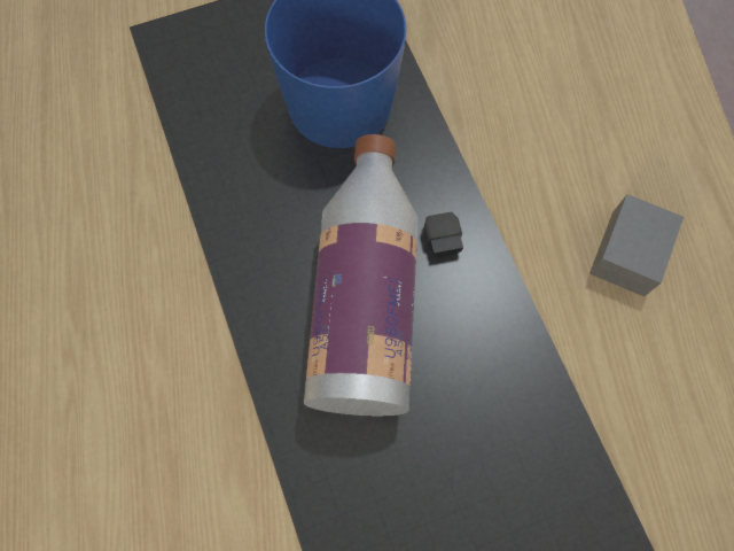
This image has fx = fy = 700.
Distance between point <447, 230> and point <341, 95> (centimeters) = 12.3 cm
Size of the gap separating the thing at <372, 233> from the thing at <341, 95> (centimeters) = 1.4 cm
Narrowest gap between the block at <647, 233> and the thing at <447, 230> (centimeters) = 9.7 cm
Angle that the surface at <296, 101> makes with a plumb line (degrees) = 5°
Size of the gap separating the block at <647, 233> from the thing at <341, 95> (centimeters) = 18.7 cm
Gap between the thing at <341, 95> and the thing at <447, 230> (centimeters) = 8.3 cm
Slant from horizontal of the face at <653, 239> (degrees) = 0°
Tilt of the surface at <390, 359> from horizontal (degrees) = 36°
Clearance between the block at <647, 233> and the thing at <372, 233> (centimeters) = 13.2 cm
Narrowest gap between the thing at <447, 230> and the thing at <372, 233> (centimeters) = 1.2 cm
